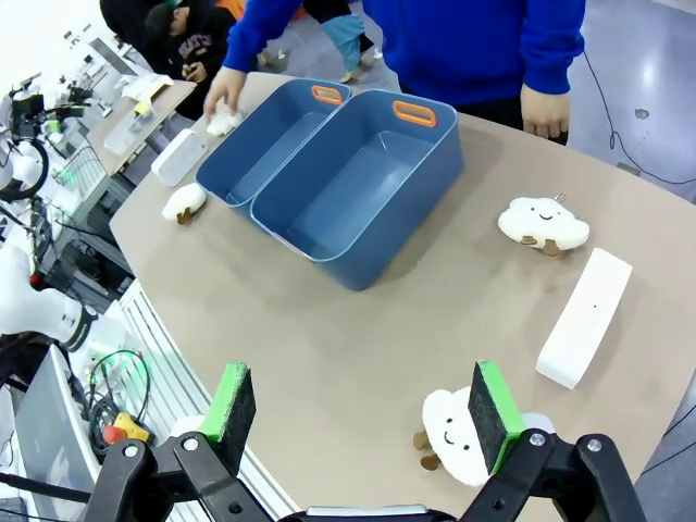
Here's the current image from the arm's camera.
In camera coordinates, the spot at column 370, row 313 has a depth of 50 centimetres.
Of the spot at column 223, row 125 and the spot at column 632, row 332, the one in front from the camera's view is the spot at column 632, row 332.
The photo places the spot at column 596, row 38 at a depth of 175 centimetres.
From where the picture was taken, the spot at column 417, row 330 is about 46 centimetres away.
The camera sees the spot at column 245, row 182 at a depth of 73 centimetres.
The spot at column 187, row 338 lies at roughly 61 centimetres from the camera.
